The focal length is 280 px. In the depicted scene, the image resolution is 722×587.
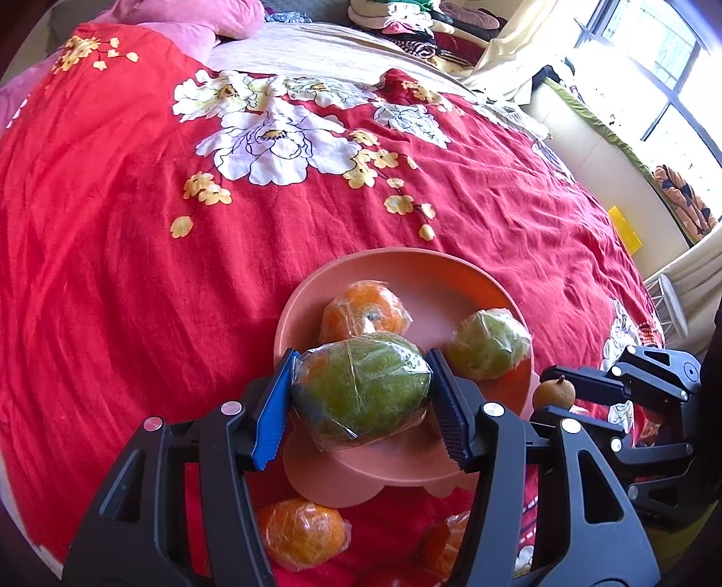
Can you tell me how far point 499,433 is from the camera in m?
0.063

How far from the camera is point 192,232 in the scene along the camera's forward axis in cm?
15.0

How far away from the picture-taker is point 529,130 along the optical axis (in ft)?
1.450

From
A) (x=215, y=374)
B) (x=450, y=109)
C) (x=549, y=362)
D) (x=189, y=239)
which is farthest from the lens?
(x=450, y=109)

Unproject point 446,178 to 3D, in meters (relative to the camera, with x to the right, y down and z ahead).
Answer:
(0.085, -0.109, 0.249)

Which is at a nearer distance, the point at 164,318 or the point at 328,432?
the point at 328,432

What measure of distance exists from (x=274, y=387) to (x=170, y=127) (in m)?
0.297

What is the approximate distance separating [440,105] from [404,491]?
1.468ft

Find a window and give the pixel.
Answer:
(654,59)

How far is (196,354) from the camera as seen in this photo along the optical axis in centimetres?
11.8

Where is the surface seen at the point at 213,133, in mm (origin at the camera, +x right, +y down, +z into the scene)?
(-142, -150, 211)

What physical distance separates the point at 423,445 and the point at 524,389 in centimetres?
7.3

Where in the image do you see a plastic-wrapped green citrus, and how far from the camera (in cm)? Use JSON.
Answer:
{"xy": [361, 389], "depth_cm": 9.0}

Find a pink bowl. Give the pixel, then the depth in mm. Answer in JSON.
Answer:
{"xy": [406, 271], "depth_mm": 168}

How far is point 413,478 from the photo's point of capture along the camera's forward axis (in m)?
0.107

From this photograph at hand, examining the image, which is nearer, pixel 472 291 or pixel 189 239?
pixel 189 239

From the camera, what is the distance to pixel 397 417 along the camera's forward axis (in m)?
0.091

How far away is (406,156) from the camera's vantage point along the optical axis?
0.774ft

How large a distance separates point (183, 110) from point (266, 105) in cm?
10.2

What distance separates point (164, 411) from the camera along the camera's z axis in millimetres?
103
